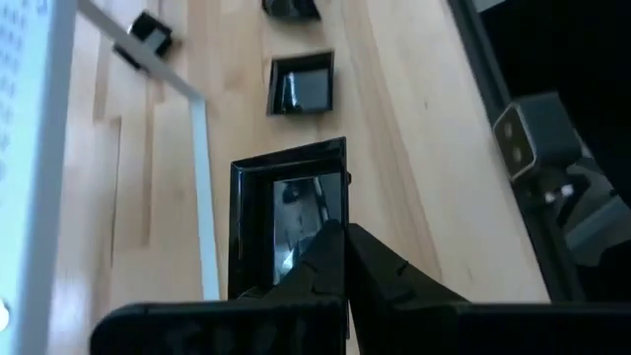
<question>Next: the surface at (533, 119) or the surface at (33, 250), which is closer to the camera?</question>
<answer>the surface at (33, 250)</answer>
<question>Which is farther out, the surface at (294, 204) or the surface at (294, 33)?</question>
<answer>the surface at (294, 33)</answer>
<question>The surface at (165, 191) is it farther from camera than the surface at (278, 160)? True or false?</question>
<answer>true</answer>
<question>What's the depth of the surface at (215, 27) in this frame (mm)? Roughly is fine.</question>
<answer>362 mm</answer>
